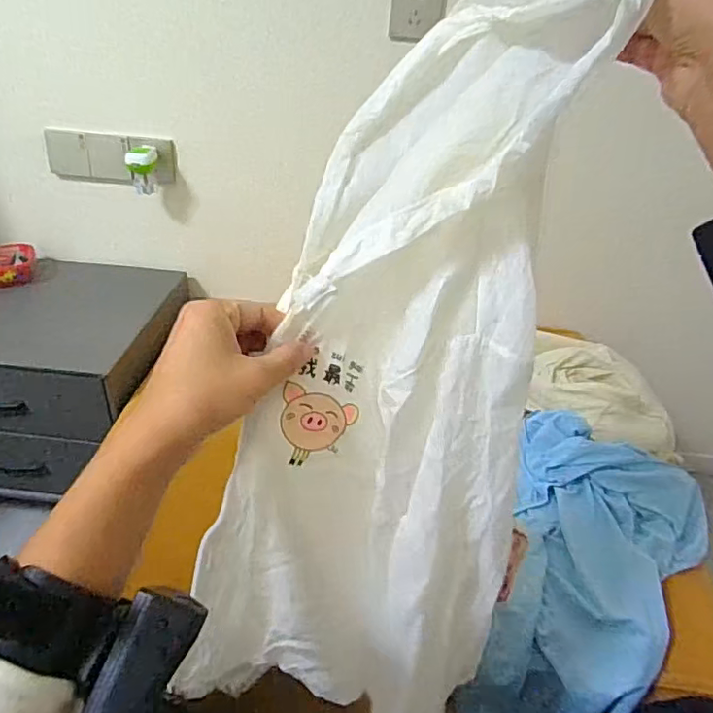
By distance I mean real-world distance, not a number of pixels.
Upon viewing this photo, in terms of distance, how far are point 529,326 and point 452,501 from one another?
132 millimetres

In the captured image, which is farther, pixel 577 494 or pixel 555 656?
pixel 577 494

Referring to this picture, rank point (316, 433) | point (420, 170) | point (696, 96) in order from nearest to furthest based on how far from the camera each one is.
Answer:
point (696, 96), point (420, 170), point (316, 433)

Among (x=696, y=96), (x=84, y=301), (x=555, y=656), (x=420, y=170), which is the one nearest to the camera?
(x=696, y=96)

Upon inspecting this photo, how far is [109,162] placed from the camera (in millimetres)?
1067

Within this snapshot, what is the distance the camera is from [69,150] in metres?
1.052

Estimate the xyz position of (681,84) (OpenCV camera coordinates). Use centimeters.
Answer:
(15.7, -13.2, 27.3)

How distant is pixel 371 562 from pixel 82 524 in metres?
0.208

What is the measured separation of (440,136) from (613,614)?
1.871 ft

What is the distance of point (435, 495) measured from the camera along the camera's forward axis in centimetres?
37.4

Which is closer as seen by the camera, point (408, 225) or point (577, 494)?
point (408, 225)

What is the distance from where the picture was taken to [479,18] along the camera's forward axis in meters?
0.330

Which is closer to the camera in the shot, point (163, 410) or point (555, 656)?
point (163, 410)

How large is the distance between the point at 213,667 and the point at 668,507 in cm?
60.5

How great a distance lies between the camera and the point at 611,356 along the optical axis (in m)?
0.935

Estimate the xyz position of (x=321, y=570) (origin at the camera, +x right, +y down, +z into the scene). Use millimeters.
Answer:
(-27, 157, 408)

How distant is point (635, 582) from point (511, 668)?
0.174 meters

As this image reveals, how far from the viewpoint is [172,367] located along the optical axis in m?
0.291

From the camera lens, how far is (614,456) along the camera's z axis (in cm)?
79.5

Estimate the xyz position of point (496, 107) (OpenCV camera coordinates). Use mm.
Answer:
(79, -140, 312)

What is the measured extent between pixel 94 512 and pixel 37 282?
1.061 meters

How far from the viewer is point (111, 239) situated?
130.0 cm

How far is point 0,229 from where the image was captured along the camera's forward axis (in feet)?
3.868
